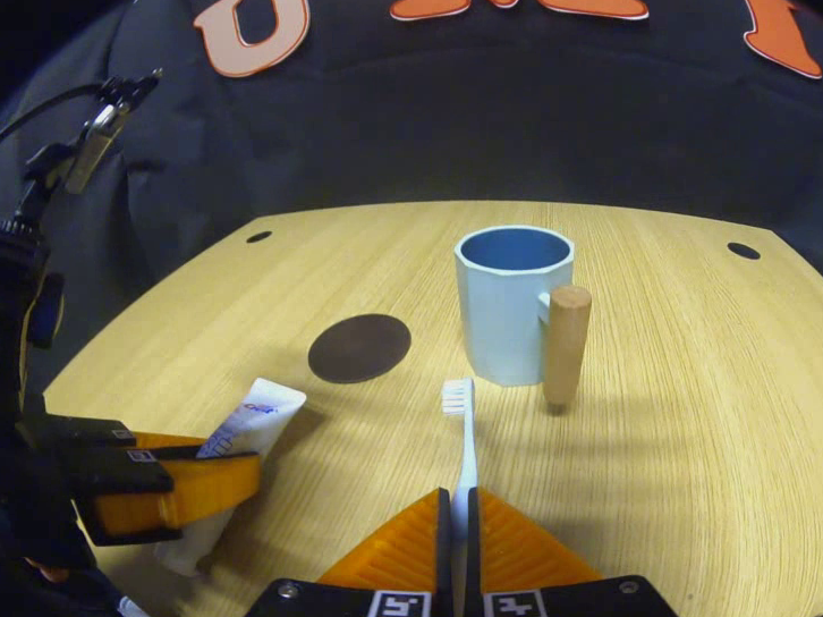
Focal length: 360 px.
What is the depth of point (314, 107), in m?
0.519
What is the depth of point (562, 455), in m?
0.224
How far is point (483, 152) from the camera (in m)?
0.553
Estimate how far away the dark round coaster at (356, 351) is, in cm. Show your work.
Actual span ≈ 10.0 cm
Edges: (309, 365), (408, 332)
Span in the image = √((408 - 309)² + (365 - 332)²) = 104 px
Distance from the camera = focal length · actual span / span in the image = 360 · 10.0 / 104 = 34.6 cm
